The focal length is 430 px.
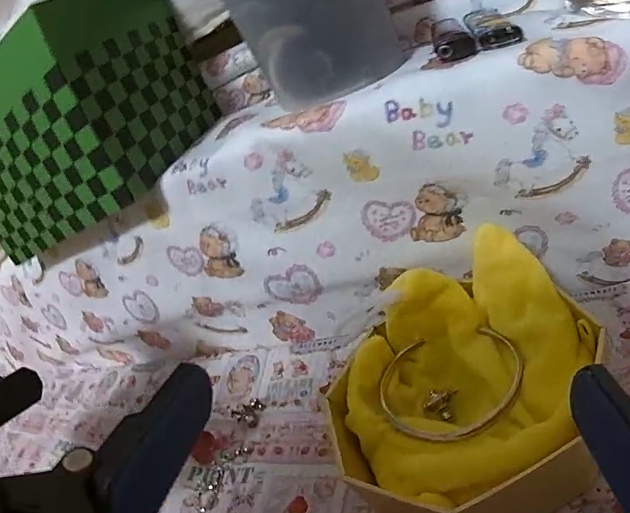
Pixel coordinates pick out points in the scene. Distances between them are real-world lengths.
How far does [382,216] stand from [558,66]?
0.385 feet

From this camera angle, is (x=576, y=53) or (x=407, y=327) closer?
(x=576, y=53)

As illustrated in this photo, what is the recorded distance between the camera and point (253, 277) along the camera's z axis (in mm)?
265

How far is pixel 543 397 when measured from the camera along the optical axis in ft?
0.491

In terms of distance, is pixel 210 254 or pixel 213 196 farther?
pixel 210 254

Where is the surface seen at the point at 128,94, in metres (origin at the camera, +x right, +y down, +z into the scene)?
(-0.118, -0.096, 0.234)

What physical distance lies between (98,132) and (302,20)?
0.124 meters

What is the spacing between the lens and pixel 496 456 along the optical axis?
0.138 metres

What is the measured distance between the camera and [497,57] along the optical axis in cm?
16.3

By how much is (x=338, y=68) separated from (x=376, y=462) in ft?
0.618

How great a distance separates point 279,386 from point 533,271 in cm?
17.2

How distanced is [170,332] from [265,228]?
0.145 metres

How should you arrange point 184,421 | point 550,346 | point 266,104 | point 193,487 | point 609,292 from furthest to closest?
point 266,104, point 193,487, point 609,292, point 550,346, point 184,421

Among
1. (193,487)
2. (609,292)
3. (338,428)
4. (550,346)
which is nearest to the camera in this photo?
(550,346)

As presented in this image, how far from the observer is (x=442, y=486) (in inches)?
5.76

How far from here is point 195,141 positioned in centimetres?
28.9

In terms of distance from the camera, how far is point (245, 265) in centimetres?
26.1

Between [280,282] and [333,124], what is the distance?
0.105 metres

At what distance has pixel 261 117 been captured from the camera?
0.238 m

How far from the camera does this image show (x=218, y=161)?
0.227 meters

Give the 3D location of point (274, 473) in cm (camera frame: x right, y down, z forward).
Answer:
(-2.6, 11.7, 21.3)

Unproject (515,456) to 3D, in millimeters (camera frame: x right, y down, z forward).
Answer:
(70, 75, 134)

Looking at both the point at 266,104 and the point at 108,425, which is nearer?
the point at 266,104
